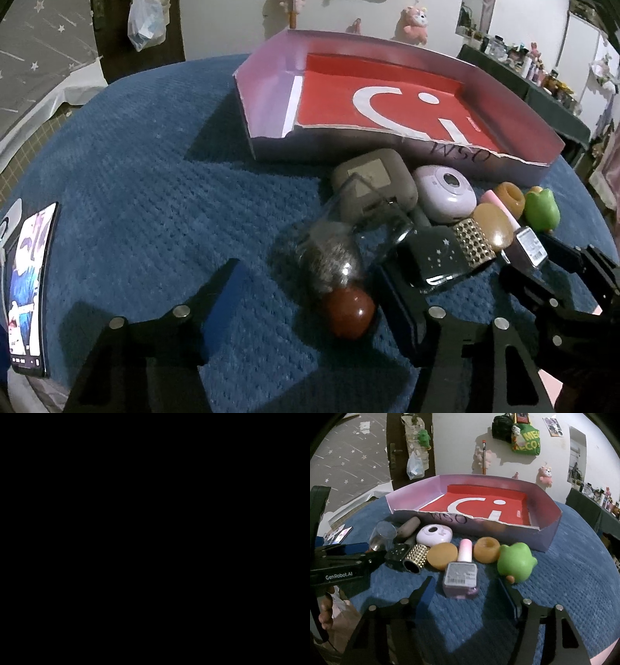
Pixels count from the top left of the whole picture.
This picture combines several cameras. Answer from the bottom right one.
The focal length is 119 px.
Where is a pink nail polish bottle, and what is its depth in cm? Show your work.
Location: (462, 574)
Edges: (446, 570), (477, 568)
Span in the image = √((477 − 446)² + (570 − 568)²) = 31 px
Physical span ≈ 3.0 cm
Depth = focal length × physical span / span in the image = 119 × 3.0 / 31 = 11.5 cm
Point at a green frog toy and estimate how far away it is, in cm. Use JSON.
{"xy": [516, 563], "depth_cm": 10.4}
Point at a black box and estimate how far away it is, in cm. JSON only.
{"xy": [397, 556], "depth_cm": 13.0}
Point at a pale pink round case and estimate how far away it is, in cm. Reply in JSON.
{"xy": [434, 535], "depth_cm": 15.5}
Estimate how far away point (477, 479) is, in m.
0.313
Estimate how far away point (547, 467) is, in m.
0.884
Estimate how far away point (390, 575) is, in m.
0.129
